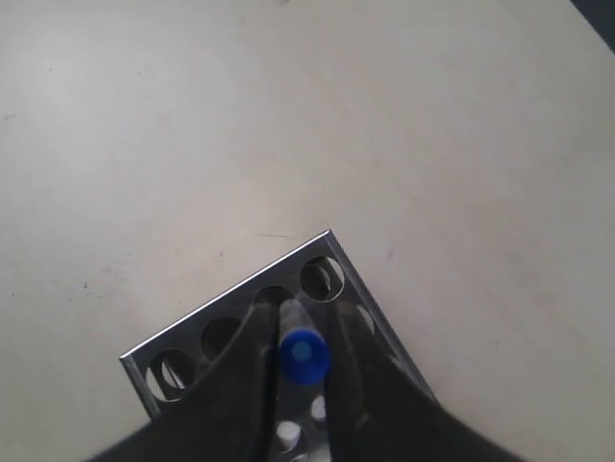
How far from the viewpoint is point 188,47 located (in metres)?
0.332

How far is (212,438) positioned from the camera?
65mm

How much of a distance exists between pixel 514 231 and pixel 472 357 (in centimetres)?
8.9

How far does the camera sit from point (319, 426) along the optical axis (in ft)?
0.699

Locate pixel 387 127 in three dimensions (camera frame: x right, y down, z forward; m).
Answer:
(0.056, -0.072, 0.333)

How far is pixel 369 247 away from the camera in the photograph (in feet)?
1.037

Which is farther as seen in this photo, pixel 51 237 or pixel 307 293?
pixel 51 237

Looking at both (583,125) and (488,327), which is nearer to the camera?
(488,327)

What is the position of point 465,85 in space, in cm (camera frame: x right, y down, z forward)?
(11.4, -10.5, 34.4)

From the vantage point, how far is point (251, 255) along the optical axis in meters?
0.307

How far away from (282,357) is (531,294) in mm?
257

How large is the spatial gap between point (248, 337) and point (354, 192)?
0.234 metres

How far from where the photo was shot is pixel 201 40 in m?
0.334

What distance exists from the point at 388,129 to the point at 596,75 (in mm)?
164

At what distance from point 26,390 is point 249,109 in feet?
0.712

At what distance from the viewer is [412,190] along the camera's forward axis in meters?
0.326

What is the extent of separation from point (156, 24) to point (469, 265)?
27.2cm

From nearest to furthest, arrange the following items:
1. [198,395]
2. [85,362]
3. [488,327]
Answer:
[198,395], [85,362], [488,327]

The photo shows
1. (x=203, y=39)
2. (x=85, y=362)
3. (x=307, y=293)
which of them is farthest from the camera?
(x=203, y=39)

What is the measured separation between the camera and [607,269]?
0.325 m

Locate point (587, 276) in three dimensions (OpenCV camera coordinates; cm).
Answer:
(18.6, 3.0, 32.3)

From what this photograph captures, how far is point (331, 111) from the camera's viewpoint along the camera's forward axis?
0.332 meters

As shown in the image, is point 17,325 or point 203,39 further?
point 203,39
